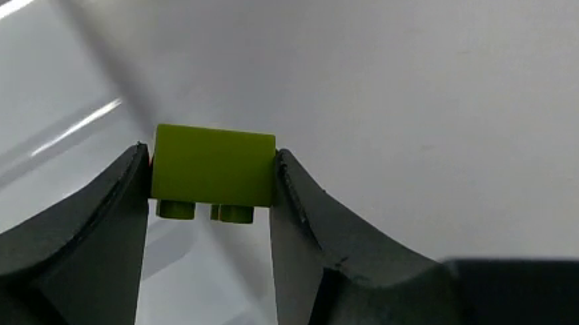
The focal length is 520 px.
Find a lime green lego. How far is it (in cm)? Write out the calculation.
Pixel: (213, 165)
Edges: (211, 204), (216, 129)
Apparent size = sqrt((216 - 211)^2 + (204 - 129)^2) = 75 px
Physical size ≈ 1.9 cm
Distance from the camera = focal length * physical size / apparent size = 520 * 1.9 / 75 = 13.2 cm
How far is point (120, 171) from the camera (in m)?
0.121
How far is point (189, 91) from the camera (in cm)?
29.6
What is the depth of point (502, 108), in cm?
33.7
